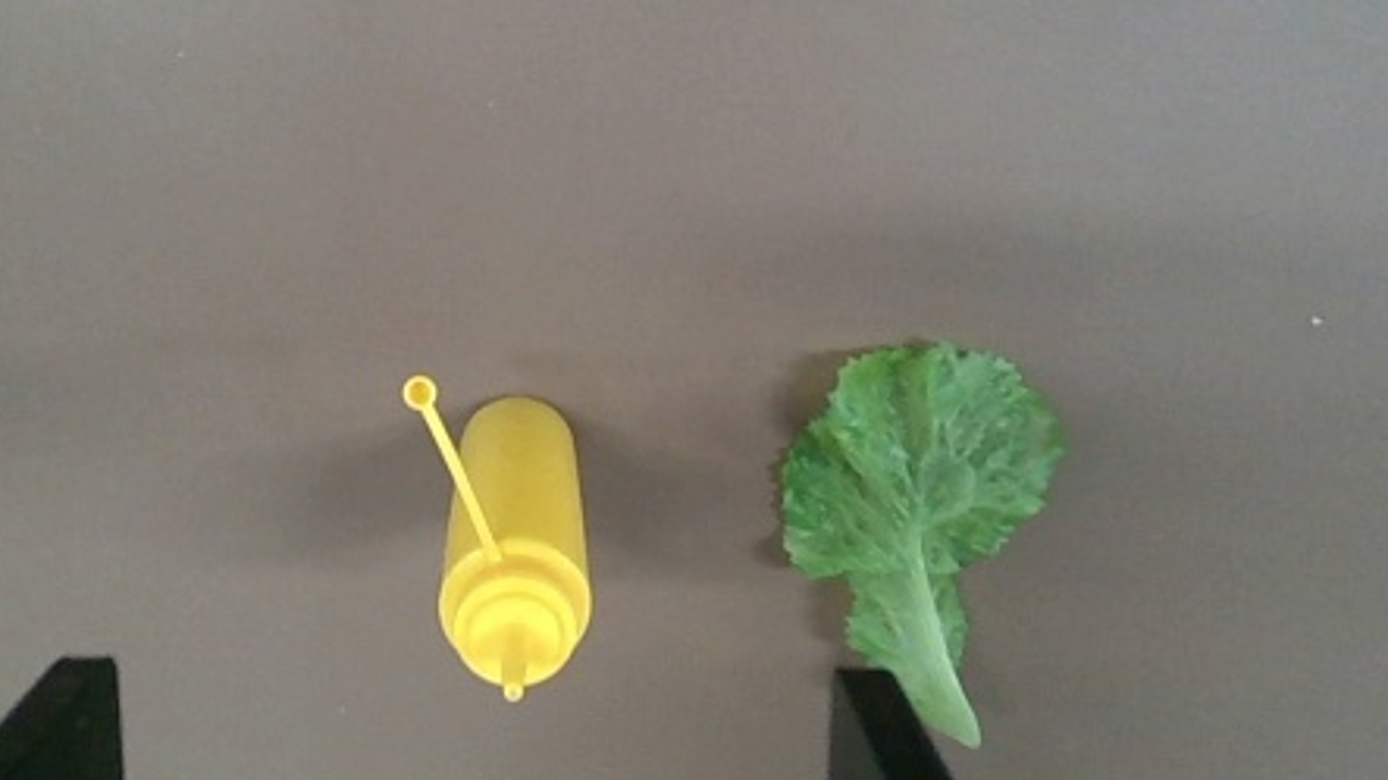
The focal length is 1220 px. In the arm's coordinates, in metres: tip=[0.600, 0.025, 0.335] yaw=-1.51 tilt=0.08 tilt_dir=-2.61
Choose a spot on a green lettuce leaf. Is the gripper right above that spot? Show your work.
Green lettuce leaf: pixel (928, 452)
Spot straight below the gripper: (500, 246)
Error right in the image ~ 0.175 m
Error up in the image ~ -0.088 m
Image right, in the arm's axes = (cos(yaw), sin(yaw)) = (cos(-1.51), sin(-1.51)) = (0.061, -0.998)
Image up, in the arm's axes = (-sin(yaw), cos(yaw)) = (0.998, 0.061)
Move = error right * image right + error up * image up = 0.175 * (0.061, -0.998) + (-0.088) * (0.998, 0.061) = (-0.077, -0.180) m
Target = tip + move = (0.600, 0.025) + (-0.077, -0.180) = (0.523, -0.155) m
Length of the move = sqrt((-0.077)**2 + (-0.180)**2) = 0.196 m
Lined up (within 0.02 m)? 0.196 >= 0.02, so no
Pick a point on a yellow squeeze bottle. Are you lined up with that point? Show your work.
Yellow squeeze bottle: pixel (518, 584)
Spot straight below the gripper: (500, 246)
Error right in the image ~ 0.004 m
Error up in the image ~ -0.077 m
Image right, in the arm's axes = (cos(yaw), sin(yaw)) = (cos(-1.51), sin(-1.51)) = (0.061, -0.998)
Image up, in the arm's axes = (-sin(yaw), cos(yaw)) = (0.998, 0.061)
Move = error right * image right + error up * image up = 0.004 * (0.061, -0.998) + (-0.077) * (0.998, 0.061) = (-0.077, -0.009) m
Target = tip + move = (0.600, 0.025) + (-0.077, -0.009) = (0.523, 0.016) m
Length of the move = sqrt((-0.077)**2 + (-0.009)**2) = 0.078 m
Lined up (within 0.02 m)? 0.078 >= 0.02, so no
